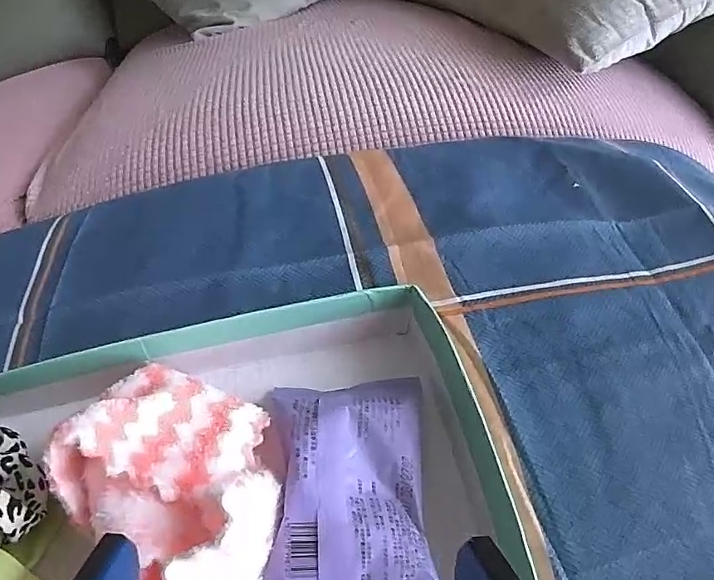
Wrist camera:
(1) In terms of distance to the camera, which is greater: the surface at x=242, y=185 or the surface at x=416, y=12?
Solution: the surface at x=416, y=12
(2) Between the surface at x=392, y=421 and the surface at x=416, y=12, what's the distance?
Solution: 0.576 m
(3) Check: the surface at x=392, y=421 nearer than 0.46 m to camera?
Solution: yes
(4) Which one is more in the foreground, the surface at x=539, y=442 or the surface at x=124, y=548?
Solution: the surface at x=124, y=548
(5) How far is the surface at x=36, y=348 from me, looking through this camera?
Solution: 0.241 m
